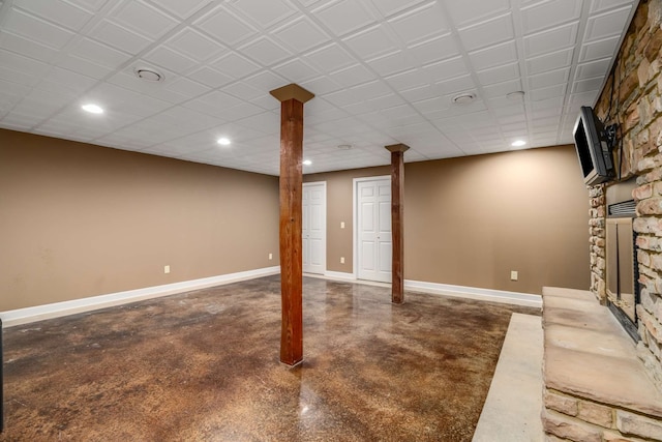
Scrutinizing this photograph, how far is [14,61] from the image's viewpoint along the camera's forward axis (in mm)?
2180

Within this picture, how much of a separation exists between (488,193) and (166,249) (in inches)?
228

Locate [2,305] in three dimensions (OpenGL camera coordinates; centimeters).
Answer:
(-420, -109, -381)

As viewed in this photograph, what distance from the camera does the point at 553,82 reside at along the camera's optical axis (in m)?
2.47

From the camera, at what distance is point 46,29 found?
183 cm

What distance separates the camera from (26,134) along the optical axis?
3.98 metres

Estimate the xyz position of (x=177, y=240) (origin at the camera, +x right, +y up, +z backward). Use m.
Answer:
(-2.89, -0.37, -5.61)

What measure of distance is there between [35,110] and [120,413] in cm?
321

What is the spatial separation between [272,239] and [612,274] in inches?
248

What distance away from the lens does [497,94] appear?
272 cm

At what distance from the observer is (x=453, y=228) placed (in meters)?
5.39

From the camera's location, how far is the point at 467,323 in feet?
12.3

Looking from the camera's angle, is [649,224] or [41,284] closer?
[649,224]

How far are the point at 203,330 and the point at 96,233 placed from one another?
263 cm

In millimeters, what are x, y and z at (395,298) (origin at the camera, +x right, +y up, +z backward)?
(1018, -1222, -4688)

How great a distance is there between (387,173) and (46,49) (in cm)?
516

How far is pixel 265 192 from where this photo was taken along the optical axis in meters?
7.32

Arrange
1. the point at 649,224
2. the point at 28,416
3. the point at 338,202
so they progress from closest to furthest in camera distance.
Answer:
the point at 649,224 < the point at 28,416 < the point at 338,202

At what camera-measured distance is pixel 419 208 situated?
573 centimetres

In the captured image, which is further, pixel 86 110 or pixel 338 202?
pixel 338 202

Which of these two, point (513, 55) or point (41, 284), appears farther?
point (41, 284)

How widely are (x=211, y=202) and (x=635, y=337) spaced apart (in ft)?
20.5

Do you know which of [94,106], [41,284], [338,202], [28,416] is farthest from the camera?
[338,202]
